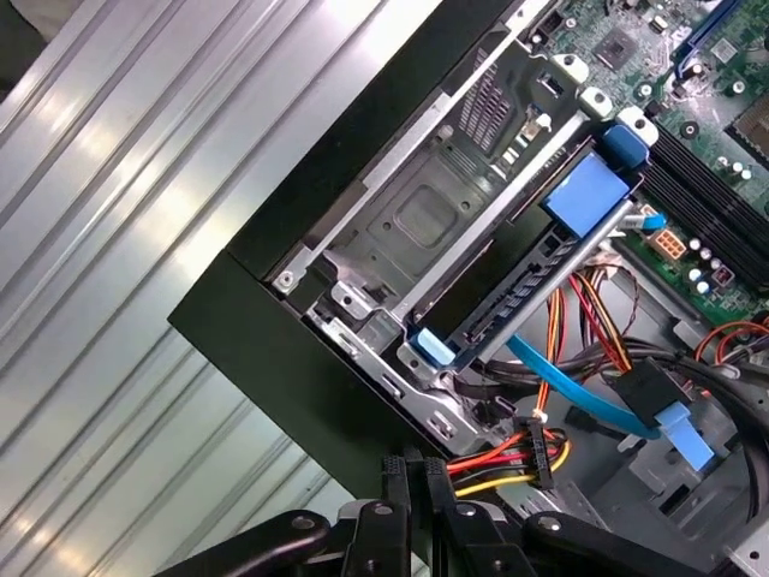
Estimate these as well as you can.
> Before I do anything, I need to know how wide the small square chip located at (618, 47) is. Use cm.
2.2 centimetres
> Tell me the distance from the camera to the small square chip located at (618, 47). Use cm.
30.9 centimetres
